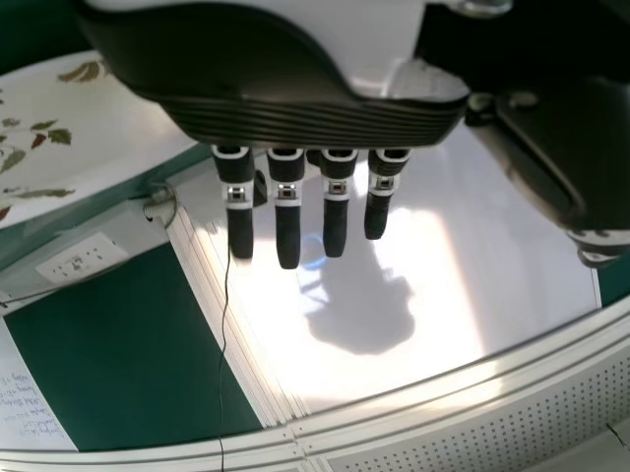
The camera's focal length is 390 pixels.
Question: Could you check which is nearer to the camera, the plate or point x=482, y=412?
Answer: plate

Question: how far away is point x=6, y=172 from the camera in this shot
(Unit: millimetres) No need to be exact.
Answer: 196

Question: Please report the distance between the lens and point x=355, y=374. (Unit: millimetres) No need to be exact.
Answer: 638

